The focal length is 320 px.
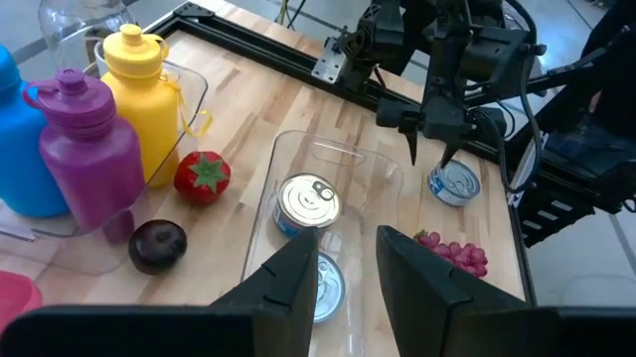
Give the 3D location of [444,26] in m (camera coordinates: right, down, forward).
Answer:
(0.164, -0.206, 0.422)

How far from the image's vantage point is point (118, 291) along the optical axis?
0.331 m

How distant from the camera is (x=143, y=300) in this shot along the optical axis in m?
0.332

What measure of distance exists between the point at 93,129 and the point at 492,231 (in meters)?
0.578

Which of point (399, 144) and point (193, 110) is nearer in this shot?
point (193, 110)

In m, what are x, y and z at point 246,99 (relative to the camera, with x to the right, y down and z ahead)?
(-0.131, -0.146, 0.573)

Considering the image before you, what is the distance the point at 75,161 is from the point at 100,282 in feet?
0.476

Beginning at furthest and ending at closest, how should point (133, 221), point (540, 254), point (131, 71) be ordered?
point (540, 254)
point (133, 221)
point (131, 71)

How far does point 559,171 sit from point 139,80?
78.9 centimetres

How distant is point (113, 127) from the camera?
0.904ft

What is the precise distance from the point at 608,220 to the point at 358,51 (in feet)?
8.363

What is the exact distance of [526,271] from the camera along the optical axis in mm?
518

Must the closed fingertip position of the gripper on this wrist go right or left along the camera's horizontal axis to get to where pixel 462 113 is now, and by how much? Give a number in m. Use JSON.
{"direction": "right", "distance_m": 0.180}

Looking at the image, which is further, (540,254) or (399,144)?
(540,254)

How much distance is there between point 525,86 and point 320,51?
46.6 cm

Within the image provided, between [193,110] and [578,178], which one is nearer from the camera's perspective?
[193,110]

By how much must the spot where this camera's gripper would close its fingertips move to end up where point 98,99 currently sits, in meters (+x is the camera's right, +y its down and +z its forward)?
(-0.179, -0.082, 0.134)

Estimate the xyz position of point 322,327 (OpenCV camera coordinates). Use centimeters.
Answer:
(0.2, 16.9, 37.0)

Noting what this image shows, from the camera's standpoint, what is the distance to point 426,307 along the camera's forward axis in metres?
0.070

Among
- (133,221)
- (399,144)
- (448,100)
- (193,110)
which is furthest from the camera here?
(399,144)

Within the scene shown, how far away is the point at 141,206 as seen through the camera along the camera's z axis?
0.348 meters

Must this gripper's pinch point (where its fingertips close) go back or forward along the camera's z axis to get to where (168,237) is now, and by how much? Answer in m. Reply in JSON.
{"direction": "forward", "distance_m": 0.222}

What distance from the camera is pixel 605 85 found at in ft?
1.767

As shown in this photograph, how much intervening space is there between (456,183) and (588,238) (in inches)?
81.88

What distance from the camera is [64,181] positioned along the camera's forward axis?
27.5 centimetres

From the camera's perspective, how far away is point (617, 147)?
2.105 ft

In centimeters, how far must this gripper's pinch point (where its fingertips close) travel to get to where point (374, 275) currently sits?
34.6
